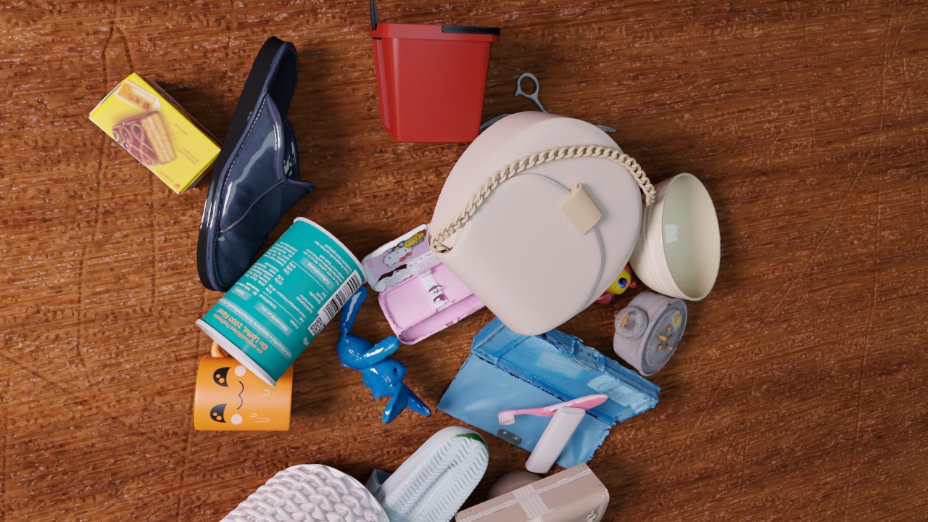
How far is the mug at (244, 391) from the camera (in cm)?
72.9
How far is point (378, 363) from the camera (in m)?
0.709
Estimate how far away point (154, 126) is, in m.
0.632
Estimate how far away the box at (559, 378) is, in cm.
83.3
